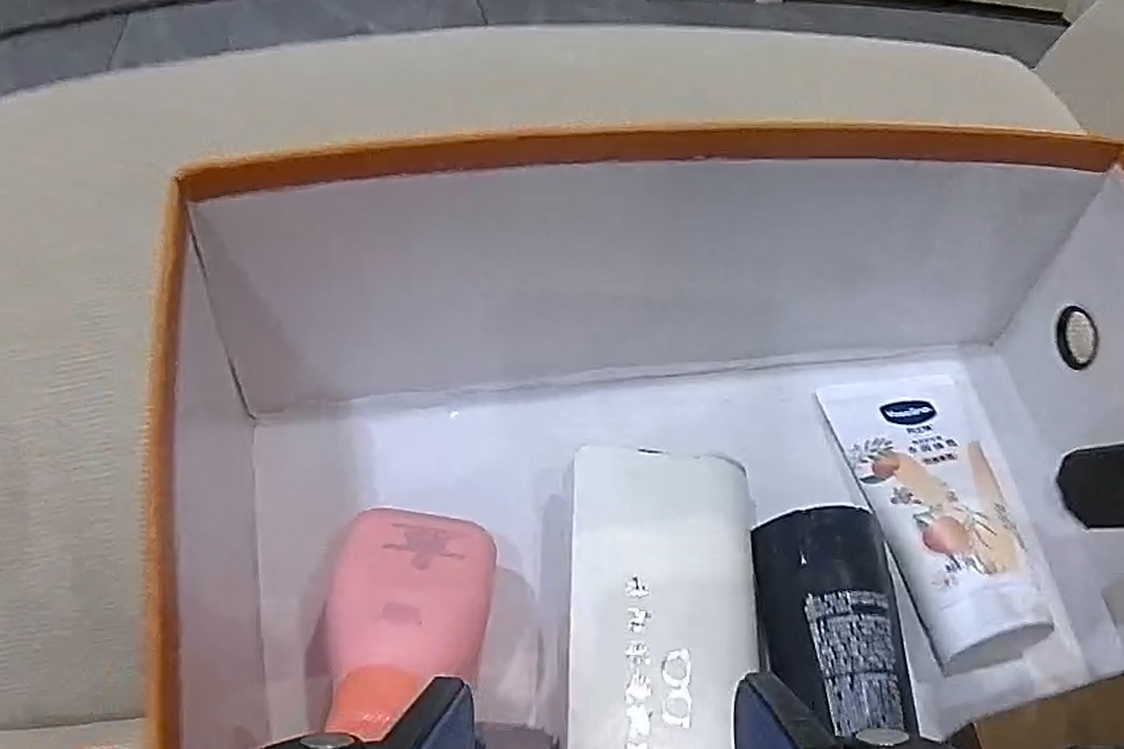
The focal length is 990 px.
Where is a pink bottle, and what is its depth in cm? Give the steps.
Location: (411, 606)
Edge pixels: (322, 613), (483, 641)
Size in pixels = sqrt((483 - 322)^2 + (641 - 613)^2) = 163 px
True size ≈ 4.1 cm
Distance from the camera = focal length * true size / size in pixels = 990 * 4.1 / 163 = 24.9 cm
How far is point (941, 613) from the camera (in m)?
0.292
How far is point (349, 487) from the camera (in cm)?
31.0
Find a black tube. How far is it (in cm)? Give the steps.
Location: (835, 626)
Edge pixels: (763, 639), (899, 615)
Size in pixels = sqrt((899 - 763)^2 + (639 - 615)^2) = 138 px
True size ≈ 4.1 cm
Distance from the camera = focal length * true size / size in pixels = 990 * 4.1 / 138 = 29.4 cm
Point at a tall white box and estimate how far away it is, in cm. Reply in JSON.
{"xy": [663, 639], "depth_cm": 27.0}
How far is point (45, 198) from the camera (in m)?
0.350
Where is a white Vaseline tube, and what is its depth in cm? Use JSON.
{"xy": [941, 526], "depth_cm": 30.7}
